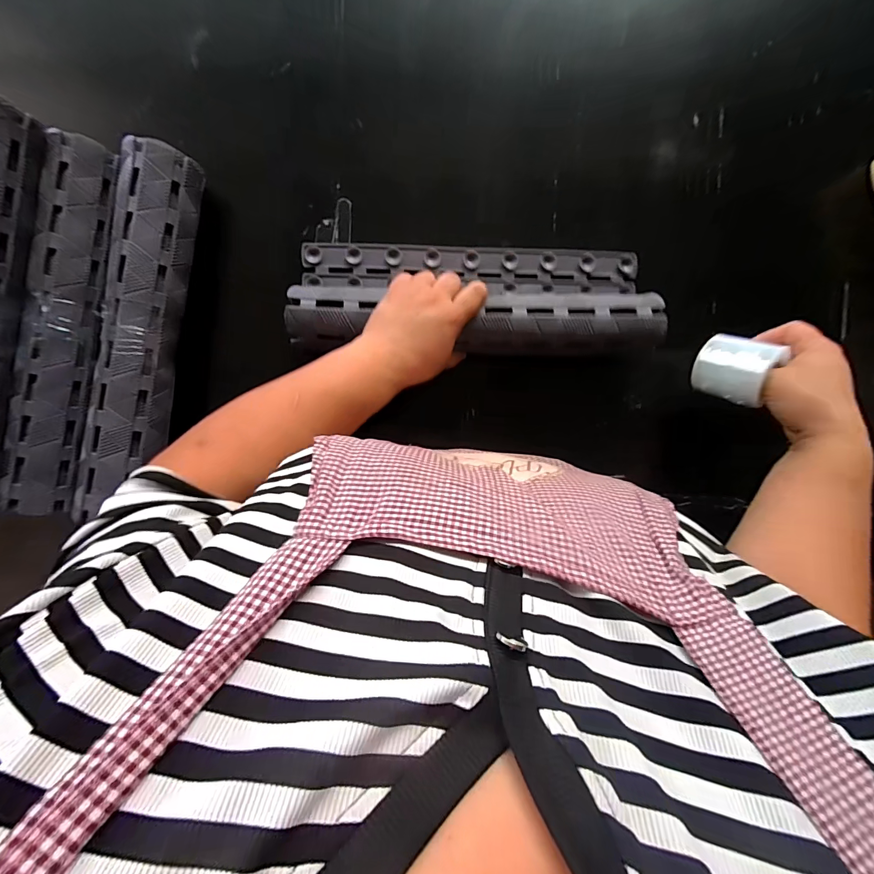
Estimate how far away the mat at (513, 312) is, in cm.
45.8
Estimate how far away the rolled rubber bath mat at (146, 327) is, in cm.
43.4
